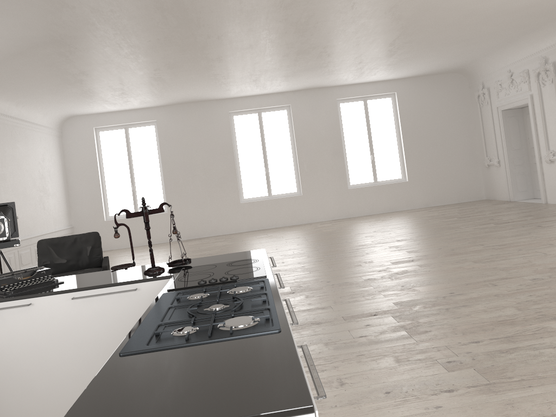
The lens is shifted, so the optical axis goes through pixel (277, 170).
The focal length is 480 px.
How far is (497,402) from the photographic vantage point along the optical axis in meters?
2.64

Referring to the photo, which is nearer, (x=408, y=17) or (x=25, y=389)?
(x=25, y=389)

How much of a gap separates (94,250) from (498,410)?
5527 mm

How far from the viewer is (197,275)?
270 cm

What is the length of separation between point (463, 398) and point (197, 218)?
11.3 meters

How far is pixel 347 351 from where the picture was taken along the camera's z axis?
12.1ft

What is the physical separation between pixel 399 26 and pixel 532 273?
200 inches

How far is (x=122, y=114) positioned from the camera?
13.5 metres

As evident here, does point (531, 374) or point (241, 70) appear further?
point (241, 70)

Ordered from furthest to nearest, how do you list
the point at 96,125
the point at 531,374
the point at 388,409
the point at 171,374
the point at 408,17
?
1. the point at 96,125
2. the point at 408,17
3. the point at 531,374
4. the point at 388,409
5. the point at 171,374

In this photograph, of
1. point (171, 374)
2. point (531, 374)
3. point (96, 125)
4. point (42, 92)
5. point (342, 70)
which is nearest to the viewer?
point (171, 374)

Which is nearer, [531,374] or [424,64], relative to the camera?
[531,374]

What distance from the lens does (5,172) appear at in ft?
32.7

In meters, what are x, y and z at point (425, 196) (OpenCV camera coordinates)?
(4.32, 0.78, 14.02)

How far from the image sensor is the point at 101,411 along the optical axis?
3.70 feet

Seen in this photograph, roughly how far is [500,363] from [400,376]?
2.14ft

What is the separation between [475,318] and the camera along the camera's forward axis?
402cm

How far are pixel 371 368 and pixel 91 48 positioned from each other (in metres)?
6.55

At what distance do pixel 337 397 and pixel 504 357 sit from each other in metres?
1.19

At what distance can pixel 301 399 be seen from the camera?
3.48ft

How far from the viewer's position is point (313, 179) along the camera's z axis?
13.8m

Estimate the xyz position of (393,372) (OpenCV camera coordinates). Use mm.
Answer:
(767, 1347, 3190)

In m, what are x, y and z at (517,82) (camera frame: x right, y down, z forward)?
(5.90, -2.16, 11.81)
